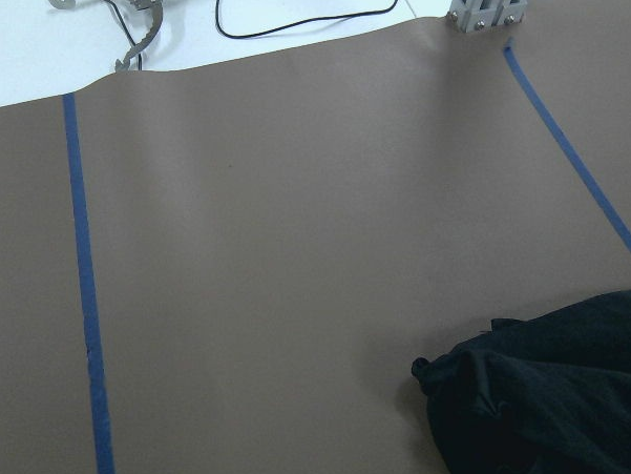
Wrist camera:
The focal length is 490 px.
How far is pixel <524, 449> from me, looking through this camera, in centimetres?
29cm.
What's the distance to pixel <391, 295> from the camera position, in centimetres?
35cm.
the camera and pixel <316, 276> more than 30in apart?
No.
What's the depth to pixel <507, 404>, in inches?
12in.
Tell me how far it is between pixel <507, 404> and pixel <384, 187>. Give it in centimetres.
18cm.
